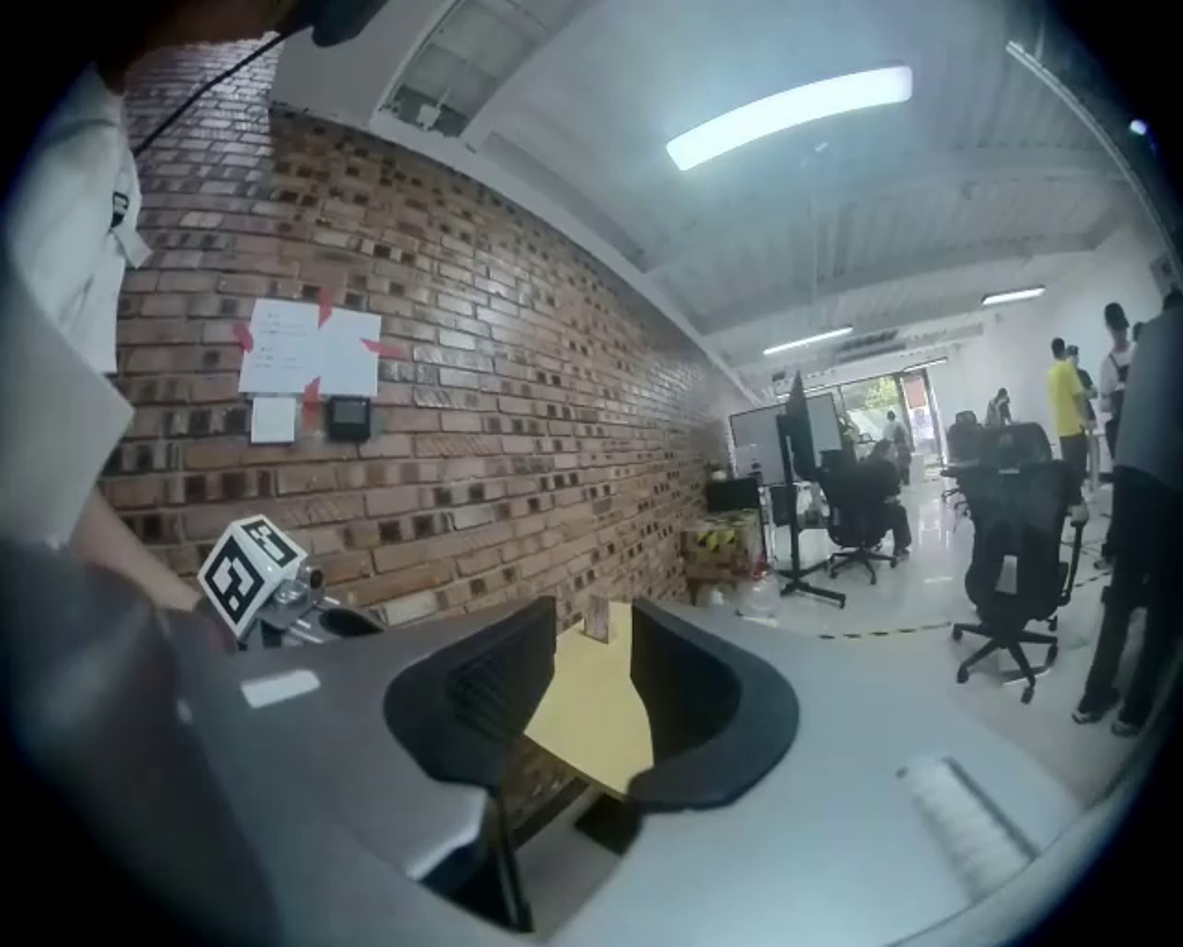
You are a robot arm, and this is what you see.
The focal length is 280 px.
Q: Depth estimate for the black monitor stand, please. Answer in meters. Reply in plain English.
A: The black monitor stand sits 1.910 m from the camera.
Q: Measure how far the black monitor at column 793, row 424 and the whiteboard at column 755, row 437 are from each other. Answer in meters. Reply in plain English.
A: The distance separating the black monitor at column 793, row 424 and the whiteboard at column 755, row 437 is roughly 1.274 m.
